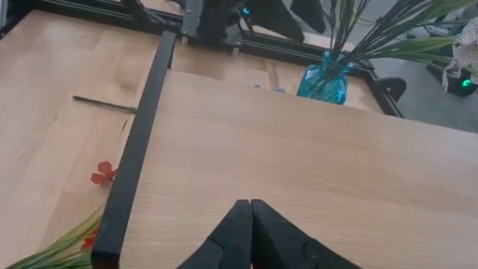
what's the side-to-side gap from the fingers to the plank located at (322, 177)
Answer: Maybe 0.065m right.
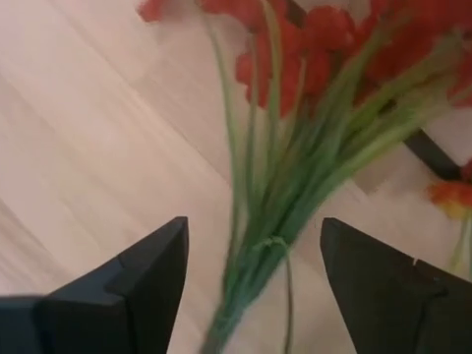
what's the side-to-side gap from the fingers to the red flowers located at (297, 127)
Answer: Maybe 0.024m right.
